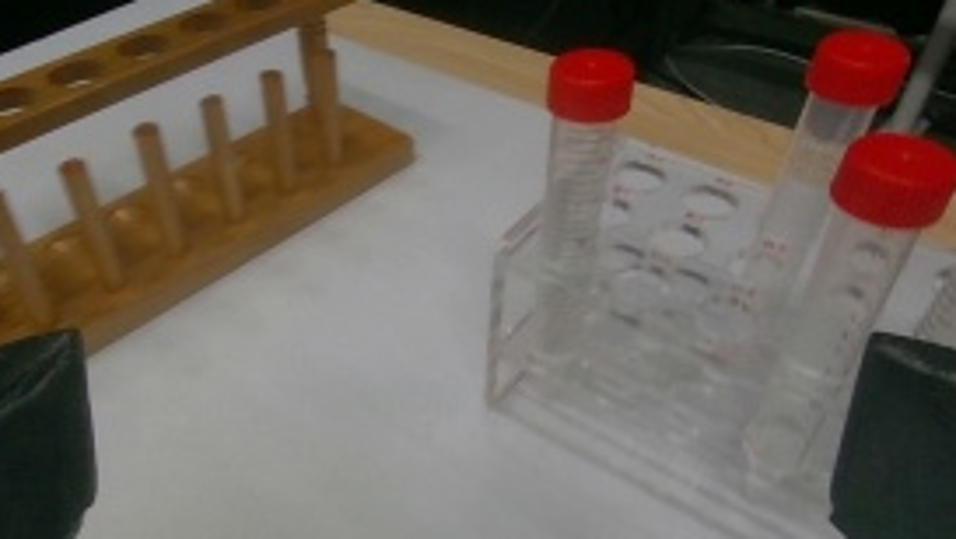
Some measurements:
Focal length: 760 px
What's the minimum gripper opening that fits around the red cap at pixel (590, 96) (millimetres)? 19 millimetres
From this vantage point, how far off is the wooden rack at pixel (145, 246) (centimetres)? 32.6 centimetres
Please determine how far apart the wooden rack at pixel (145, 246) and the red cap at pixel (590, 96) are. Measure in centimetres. 21.0 centimetres
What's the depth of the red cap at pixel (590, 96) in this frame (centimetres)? 18.4 centimetres
